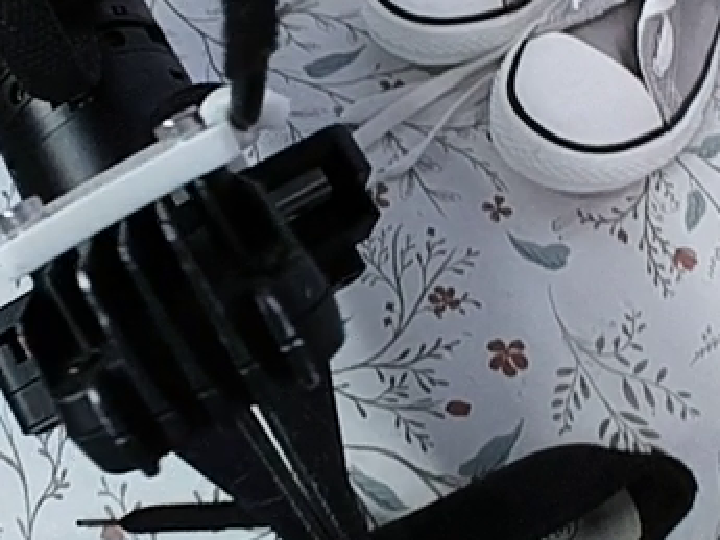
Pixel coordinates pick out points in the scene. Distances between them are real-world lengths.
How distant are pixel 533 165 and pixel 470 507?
139 mm

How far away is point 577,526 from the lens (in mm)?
231

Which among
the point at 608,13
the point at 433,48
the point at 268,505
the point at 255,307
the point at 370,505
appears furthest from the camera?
the point at 433,48

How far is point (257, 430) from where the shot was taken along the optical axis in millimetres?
150

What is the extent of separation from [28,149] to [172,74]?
41 millimetres

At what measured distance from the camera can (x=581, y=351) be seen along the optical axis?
0.279m

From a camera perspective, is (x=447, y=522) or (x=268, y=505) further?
(x=447, y=522)

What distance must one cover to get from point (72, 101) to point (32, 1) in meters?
0.031

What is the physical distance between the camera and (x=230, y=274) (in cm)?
7.5

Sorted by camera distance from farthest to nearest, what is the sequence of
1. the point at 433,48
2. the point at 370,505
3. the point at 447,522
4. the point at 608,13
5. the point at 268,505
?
the point at 433,48 > the point at 608,13 > the point at 370,505 > the point at 447,522 > the point at 268,505

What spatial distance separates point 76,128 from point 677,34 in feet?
0.875

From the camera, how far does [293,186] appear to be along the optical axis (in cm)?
15.6

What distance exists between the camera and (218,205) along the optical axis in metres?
0.081

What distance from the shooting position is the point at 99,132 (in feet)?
0.515

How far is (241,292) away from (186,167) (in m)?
0.020

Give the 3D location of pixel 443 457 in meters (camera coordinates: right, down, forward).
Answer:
(0.033, 0.072, 0.266)

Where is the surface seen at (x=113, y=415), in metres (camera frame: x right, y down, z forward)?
(-0.025, 0.015, 0.069)

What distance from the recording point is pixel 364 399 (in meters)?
0.279

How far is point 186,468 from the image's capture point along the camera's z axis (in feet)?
0.891

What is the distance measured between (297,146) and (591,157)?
159 millimetres

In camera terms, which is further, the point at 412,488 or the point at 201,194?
the point at 412,488

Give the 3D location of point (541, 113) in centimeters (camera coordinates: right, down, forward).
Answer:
(7.4, -6.3, 27.9)
